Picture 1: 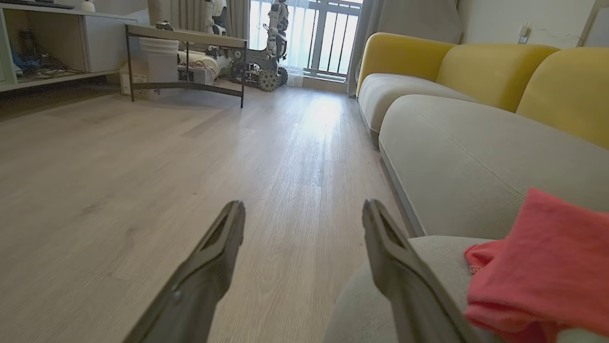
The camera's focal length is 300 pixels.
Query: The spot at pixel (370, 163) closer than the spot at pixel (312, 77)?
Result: Yes
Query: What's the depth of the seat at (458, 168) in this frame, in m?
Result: 0.67
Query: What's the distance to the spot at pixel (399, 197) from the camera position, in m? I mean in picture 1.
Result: 1.09
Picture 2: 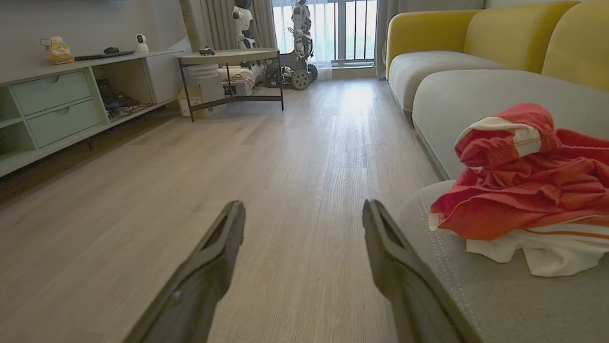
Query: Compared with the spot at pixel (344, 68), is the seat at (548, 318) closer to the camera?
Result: Yes
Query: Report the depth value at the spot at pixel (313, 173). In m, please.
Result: 1.37
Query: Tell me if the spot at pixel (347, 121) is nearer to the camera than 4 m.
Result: Yes
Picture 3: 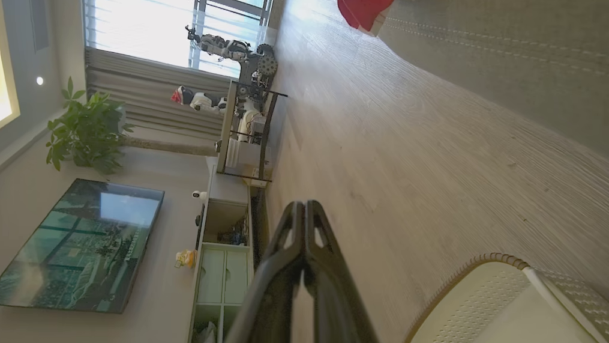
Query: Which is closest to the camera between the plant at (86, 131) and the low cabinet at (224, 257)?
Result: low cabinet
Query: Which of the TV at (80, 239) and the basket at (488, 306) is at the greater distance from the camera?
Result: TV
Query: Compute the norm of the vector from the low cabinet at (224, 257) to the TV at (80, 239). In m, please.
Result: 1.23
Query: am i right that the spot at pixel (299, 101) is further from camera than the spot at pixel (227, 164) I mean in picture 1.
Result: Yes
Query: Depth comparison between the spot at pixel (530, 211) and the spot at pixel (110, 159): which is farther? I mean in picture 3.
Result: spot at pixel (110, 159)
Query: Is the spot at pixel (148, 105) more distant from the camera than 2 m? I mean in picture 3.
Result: Yes
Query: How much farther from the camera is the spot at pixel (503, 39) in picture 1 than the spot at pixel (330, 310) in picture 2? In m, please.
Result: 1.45
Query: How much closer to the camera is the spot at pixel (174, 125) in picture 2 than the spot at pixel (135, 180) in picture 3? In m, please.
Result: 0.64
